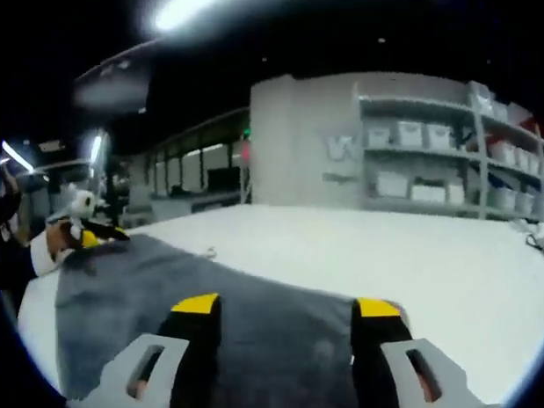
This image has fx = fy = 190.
From the camera's point of view, is pixel (377, 133) or pixel (272, 294) farther away? Pixel (377, 133)
What distance is pixel (316, 175) from the camera at? 256 centimeters
Please tell me the depth of pixel (257, 203) as seen from the camera. 285 centimeters
Tell me how far into the scene pixel (238, 196) sits, measured from the camera. 290 centimeters
Tell me how far into the scene pixel (288, 74) sits, measured from the camera. 236 centimeters
How far is pixel (279, 229) from me, looking through this camera? 57 centimeters
